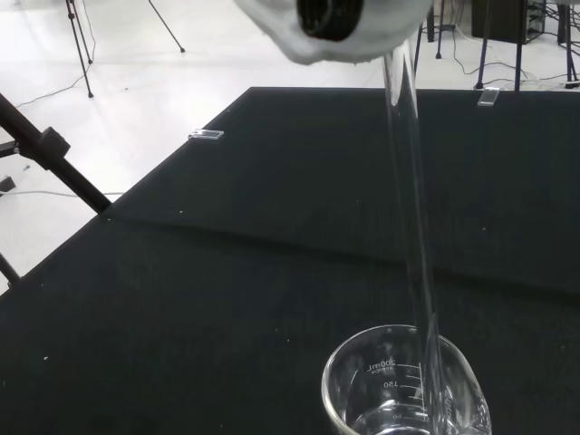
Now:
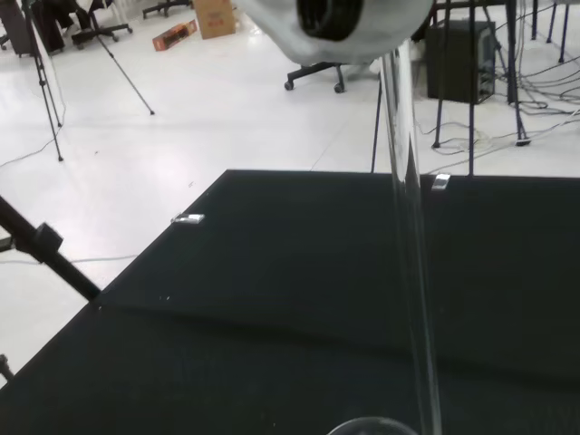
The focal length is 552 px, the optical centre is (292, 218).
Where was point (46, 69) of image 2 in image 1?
[77, 5]
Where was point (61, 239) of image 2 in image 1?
[68, 146]
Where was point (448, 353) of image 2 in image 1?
[486, 273]
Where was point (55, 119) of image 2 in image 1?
[85, 55]
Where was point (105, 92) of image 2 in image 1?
[136, 29]
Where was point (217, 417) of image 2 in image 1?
[225, 330]
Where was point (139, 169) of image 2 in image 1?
[167, 107]
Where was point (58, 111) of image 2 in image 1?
[88, 47]
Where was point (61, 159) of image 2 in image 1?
[91, 96]
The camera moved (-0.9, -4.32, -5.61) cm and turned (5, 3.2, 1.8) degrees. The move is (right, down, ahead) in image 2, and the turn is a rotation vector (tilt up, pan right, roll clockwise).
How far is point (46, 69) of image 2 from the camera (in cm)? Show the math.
In image 1: (77, 5)
Lens distortion: small
With the camera's turn undone = (77, 5) rotated by (-5, -3.2, -1.8) degrees = (42, 62)
Parallax in y = 62 − 69 = -7 px, too small to triangulate
Estimated depth ≈ 482.8 cm
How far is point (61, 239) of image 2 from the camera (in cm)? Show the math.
In image 1: (68, 146)
Lens distortion: small
With the camera's turn undone = (68, 146) rotated by (-5, -3.2, -1.8) degrees = (32, 201)
Parallax in y = 201 − 239 = -38 px
Pixels from centre = 201 − 218 = -17 px
Depth = (focal length × move down − pixels from centre × move ahead) ÷ parallax = (552 × (-4.32) − (-17) × (-5.61)) ÷ (-38) = (-2384.64 − 95.37) ÷ (-38) = -2480.01 ÷ (-38) = 65.3 cm
